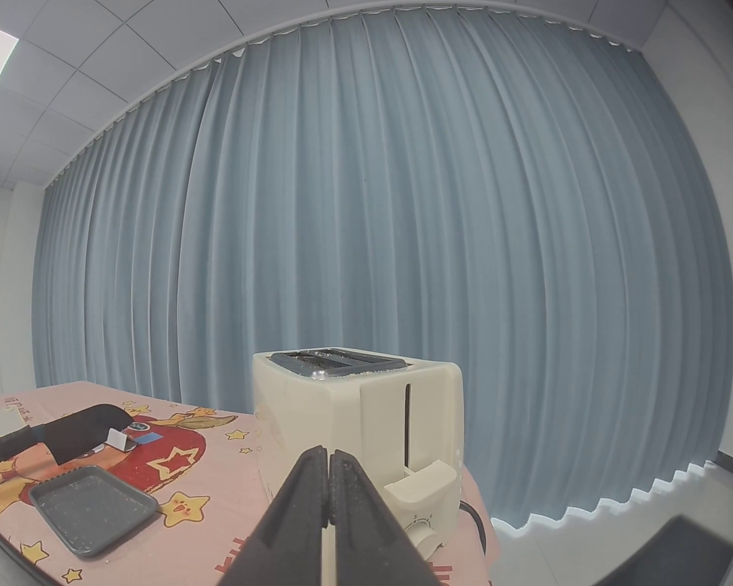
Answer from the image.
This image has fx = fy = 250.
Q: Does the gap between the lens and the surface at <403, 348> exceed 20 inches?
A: yep
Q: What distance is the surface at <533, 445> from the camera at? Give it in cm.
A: It's about 83 centimetres away.
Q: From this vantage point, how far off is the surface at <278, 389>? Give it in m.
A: Depth: 0.16 metres.
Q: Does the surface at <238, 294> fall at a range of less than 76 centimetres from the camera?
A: nope
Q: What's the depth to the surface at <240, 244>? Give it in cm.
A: 108 centimetres.
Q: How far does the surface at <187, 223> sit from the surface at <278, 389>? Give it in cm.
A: It comes to 130 centimetres.
